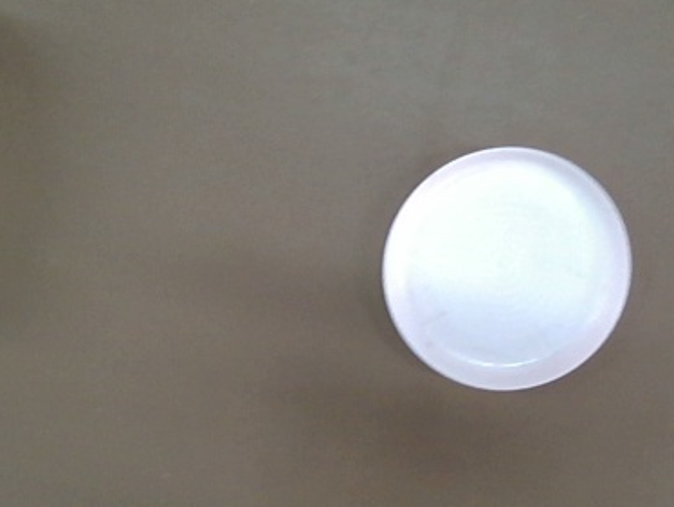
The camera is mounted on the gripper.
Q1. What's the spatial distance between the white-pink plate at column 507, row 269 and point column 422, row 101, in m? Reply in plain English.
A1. The straight-line distance between the white-pink plate at column 507, row 269 and point column 422, row 101 is 0.143 m.

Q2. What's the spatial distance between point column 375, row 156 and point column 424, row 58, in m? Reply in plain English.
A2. The straight-line distance between point column 375, row 156 and point column 424, row 58 is 0.080 m.

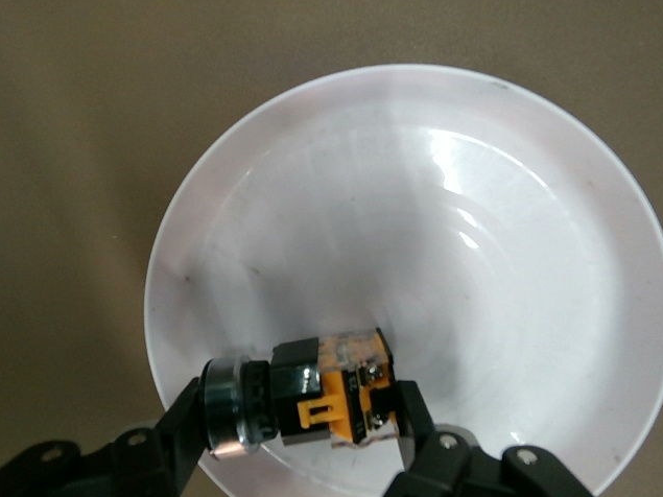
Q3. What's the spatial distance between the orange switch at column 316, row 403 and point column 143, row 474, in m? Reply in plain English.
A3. The straight-line distance between the orange switch at column 316, row 403 and point column 143, row 474 is 0.053 m.

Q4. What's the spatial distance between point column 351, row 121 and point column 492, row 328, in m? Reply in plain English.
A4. The straight-line distance between point column 351, row 121 and point column 492, row 328 is 0.094 m.

